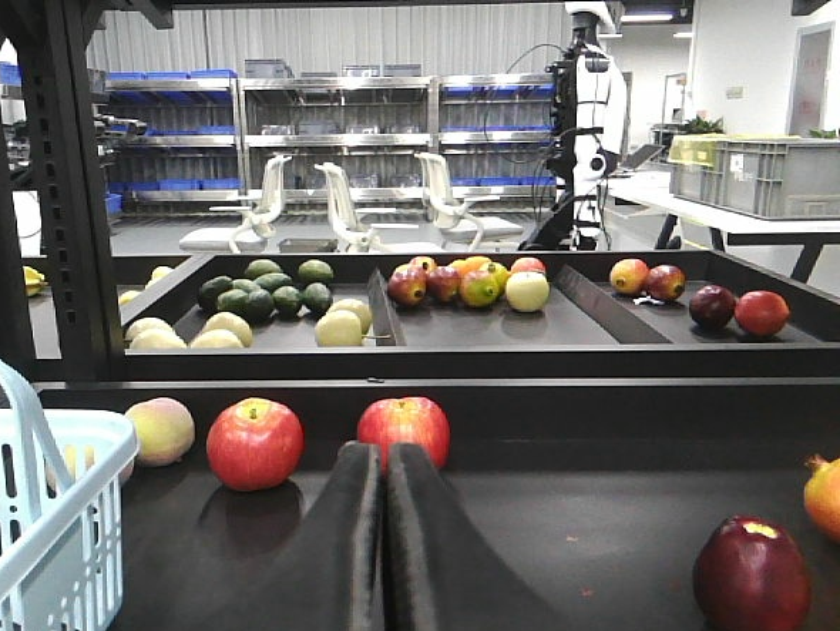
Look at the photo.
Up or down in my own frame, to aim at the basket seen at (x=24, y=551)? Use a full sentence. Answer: Aiming the end effector at the basket seen at (x=24, y=551) requires, in the camera image, a move down.
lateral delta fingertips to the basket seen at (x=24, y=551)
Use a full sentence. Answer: The left/right displacement of the basket seen at (x=24, y=551) relative to the tool tip is 18.8 centimeters left.
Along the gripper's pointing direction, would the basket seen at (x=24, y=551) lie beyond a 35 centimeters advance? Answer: No.
